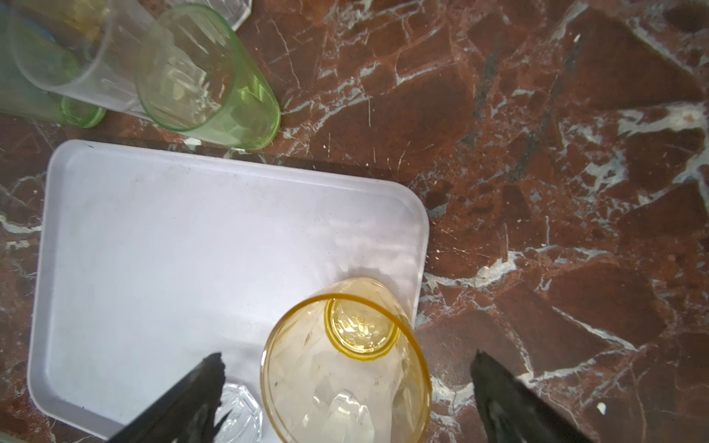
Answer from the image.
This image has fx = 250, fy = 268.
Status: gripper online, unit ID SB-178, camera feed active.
What is the distance between the camera and the point at 194,325, in centimeters?
=> 24.0 cm
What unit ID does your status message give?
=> SB-178
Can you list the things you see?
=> I see a pale tray, a yellow cup, green and clear cups, clear faceted items, a marble-patterned surface and my two dark gripper fingers.
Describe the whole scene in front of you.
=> I'm looking down at a reddish-brown, marble-patterned surface with a pale tray on it. A see-through yellow cup is between my dark gripper fingers at the bottom, over the tray, and a clear item sits near the left finger. Green and clear cups are grouped at the top left, beyond the tray.
Need depth of the point at 492,112 from the camera. Answer in centimeters.
=> 19.3 cm
What's the z-distance of the point at 547,175 from the camera, in centimeters?
=> 18.6 cm
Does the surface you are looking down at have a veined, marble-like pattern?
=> Yes, it does.
please estimate depth for the tray at pixel 172,237
Answer in centimeters.
=> 24.4 cm
